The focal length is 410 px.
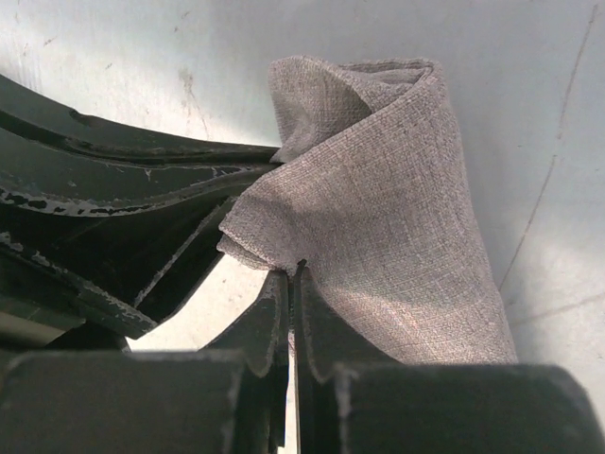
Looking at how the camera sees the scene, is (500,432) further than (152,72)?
No

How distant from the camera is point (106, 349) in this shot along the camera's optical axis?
5.09 inches

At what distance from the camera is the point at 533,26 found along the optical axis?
12.6cm

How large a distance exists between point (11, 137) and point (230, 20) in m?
0.124

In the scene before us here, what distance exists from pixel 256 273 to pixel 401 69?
136mm

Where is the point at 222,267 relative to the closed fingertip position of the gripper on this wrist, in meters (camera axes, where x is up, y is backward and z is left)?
(-0.007, -0.093, 0.044)

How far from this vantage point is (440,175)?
4.93 inches

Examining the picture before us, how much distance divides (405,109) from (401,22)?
0.050 metres

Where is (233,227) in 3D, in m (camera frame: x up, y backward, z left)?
(0.000, -0.125, 0.021)

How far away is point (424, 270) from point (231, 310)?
0.148 m

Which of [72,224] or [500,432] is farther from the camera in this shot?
[72,224]

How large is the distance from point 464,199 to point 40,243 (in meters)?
0.120

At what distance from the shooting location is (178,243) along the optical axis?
13.9 centimetres

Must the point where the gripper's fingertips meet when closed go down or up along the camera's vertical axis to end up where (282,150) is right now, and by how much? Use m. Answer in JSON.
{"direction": "up", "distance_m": 0.046}

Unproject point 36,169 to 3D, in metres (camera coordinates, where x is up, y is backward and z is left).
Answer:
(0.012, -0.085, 0.057)

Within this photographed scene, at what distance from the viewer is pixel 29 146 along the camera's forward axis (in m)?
0.089

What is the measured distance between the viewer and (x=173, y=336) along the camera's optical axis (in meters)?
0.297

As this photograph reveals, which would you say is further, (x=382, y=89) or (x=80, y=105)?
(x=80, y=105)

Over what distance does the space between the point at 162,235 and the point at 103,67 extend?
6.17 inches

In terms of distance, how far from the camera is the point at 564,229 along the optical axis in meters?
0.141

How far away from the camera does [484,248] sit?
0.465ft

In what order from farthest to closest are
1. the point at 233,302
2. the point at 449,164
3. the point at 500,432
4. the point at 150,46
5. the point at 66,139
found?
the point at 233,302 → the point at 150,46 → the point at 449,164 → the point at 66,139 → the point at 500,432

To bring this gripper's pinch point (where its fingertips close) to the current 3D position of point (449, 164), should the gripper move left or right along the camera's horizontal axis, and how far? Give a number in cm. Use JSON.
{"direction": "right", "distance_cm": 4.9}

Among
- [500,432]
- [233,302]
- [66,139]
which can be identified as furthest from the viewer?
[233,302]

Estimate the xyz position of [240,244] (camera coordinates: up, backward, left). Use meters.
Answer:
(-0.005, -0.127, 0.019)

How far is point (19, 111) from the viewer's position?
9.5cm

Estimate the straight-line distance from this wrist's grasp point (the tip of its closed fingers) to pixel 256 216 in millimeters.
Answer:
31
